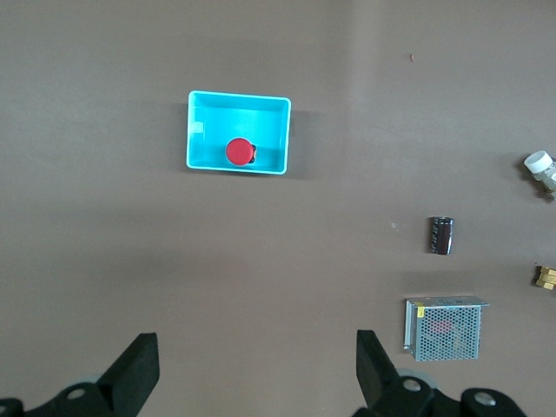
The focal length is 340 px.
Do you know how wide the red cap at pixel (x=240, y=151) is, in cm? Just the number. 3.8
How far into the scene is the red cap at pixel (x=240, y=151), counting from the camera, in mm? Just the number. 476
